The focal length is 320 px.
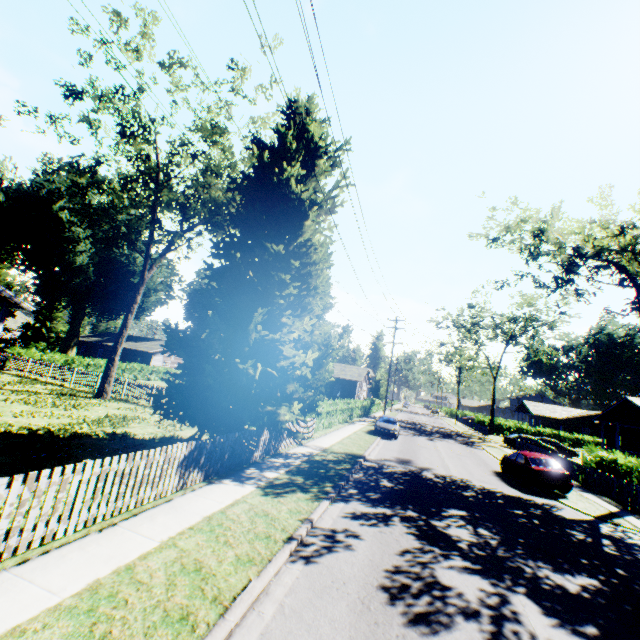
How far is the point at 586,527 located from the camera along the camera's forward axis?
1148 centimetres

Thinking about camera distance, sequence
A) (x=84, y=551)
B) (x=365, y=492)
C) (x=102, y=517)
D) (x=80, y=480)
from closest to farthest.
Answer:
(x=84, y=551) < (x=80, y=480) < (x=102, y=517) < (x=365, y=492)

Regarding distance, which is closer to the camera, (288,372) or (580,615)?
(580,615)

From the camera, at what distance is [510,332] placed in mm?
46281

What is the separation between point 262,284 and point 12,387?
60.9 ft

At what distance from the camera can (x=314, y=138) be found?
13.4m

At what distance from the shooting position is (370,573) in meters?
6.27

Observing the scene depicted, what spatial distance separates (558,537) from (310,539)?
834cm

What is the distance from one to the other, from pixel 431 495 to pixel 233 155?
22.0m

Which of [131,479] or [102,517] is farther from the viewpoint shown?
[131,479]

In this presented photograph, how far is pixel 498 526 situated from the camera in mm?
10055

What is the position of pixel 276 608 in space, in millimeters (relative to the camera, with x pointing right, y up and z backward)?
(-667, -4423, -4906)

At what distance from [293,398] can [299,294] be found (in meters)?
4.49

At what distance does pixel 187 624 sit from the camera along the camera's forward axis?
418cm

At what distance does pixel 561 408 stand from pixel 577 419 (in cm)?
440

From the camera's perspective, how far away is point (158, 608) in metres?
4.36

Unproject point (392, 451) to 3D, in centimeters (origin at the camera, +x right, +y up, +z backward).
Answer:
(458, -830, -2020)

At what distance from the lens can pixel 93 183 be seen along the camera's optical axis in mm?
17406

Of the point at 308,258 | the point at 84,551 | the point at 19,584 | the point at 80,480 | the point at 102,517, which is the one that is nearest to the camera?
the point at 19,584

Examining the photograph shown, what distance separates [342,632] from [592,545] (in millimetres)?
9816

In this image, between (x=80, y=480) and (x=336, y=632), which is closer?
(x=336, y=632)

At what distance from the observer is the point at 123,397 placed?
22500 mm

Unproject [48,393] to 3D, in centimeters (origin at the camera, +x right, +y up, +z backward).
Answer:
(-1621, -439, -1911)
